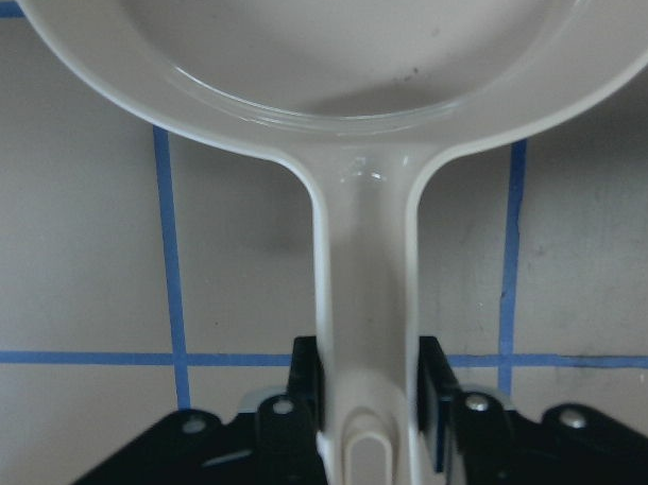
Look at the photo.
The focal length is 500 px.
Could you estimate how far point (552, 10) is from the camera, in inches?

7 in

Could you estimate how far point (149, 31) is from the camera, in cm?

18 cm

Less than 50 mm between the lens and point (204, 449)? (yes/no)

No

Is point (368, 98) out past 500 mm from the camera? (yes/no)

No

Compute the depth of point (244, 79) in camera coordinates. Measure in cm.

19 cm

